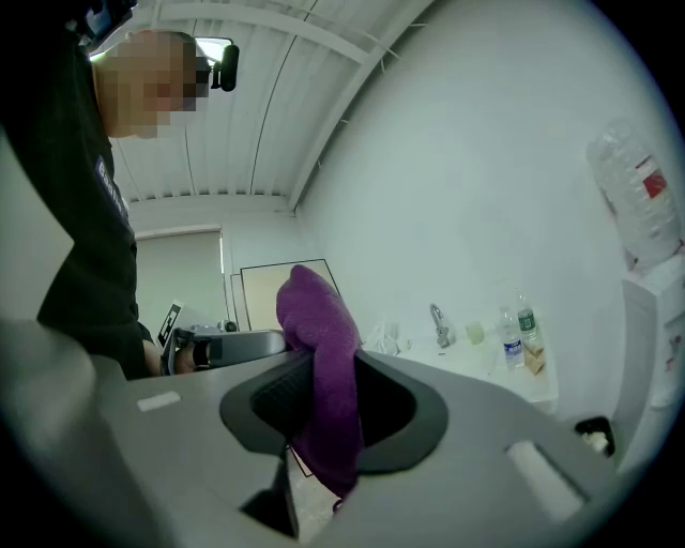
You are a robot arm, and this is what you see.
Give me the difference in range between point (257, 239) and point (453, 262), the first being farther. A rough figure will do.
1.1 m
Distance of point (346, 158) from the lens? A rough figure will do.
1.4 m
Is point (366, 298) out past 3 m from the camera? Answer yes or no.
no
